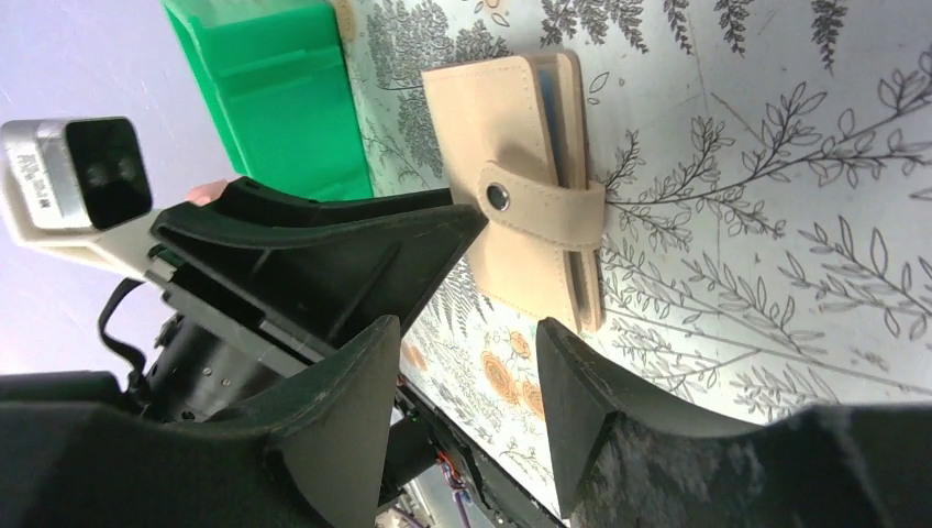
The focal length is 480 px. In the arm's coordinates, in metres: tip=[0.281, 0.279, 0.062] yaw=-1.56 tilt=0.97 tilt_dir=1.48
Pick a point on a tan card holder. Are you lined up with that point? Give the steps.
Tan card holder: at (502, 101)
Where the gripper would land if it went straight down: (593, 258)
Gap right in the image ≈ -0.038 m
Gap up in the image ≈ 0.047 m
Image right, in the arm's axes = (cos(yaw), sin(yaw)) = (cos(-1.56), sin(-1.56)) = (0.011, -1.000)
Image up, in the arm's axes = (-sin(yaw), cos(yaw)) = (1.000, 0.011)
Move = gap right × image right + gap up × image up = -0.038 × (0.011, -1.000) + 0.047 × (1.000, 0.011) = (0.047, 0.039) m
Target = tip + move = (0.281, 0.279) + (0.047, 0.039) = (0.328, 0.318) m
Length of the move = √(0.047² + 0.039²) = 0.061 m
Lined up (within 0.02 m)? 0.061 ≥ 0.02, so no
